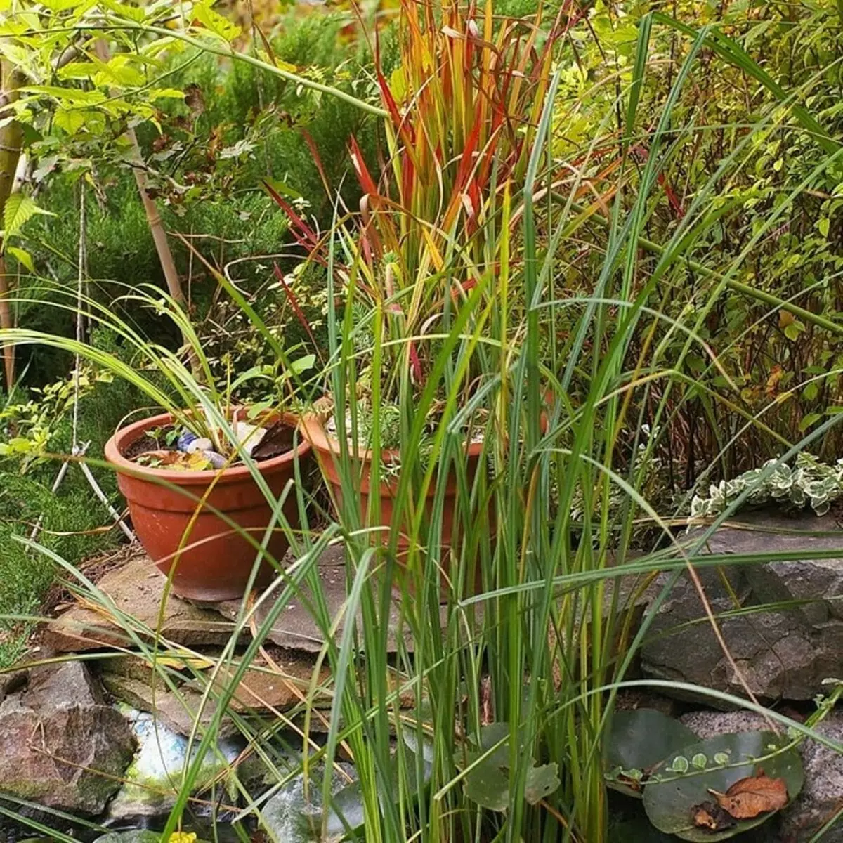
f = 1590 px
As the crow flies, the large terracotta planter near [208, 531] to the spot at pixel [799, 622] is 0.9 m.
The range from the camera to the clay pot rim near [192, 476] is 2.4 m.
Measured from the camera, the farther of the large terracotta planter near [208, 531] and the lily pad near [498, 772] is the large terracotta planter.
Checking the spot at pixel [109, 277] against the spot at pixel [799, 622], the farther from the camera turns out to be the spot at pixel [109, 277].
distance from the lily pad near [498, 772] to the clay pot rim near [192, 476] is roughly 0.7 m
